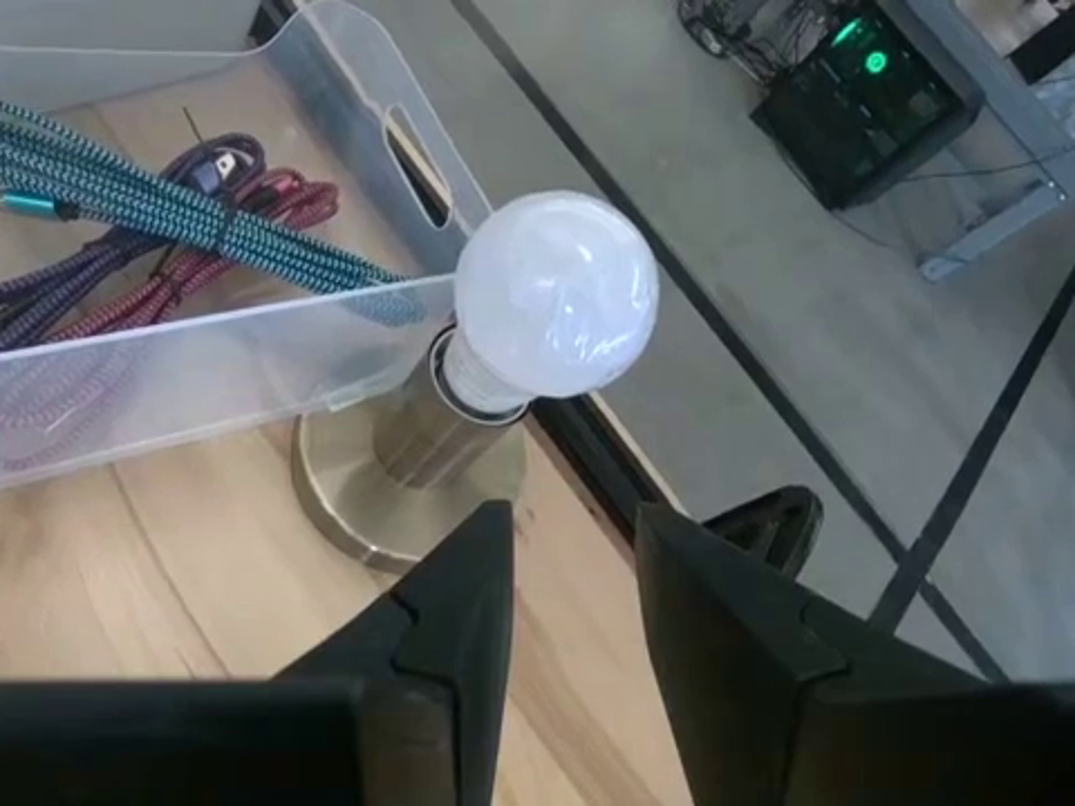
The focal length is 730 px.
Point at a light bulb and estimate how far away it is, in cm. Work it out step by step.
Pixel: (552, 292)
Edges: (485, 221), (630, 365)
Size in the image = √((630 - 485)² + (365 - 221)²) = 204 px
True size ≈ 5.7 cm
Depth = focal length × true size / size in the image = 730 × 5.7 / 204 = 20.4 cm
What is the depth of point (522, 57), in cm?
208.7
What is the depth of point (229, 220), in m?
0.27
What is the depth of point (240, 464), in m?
0.28
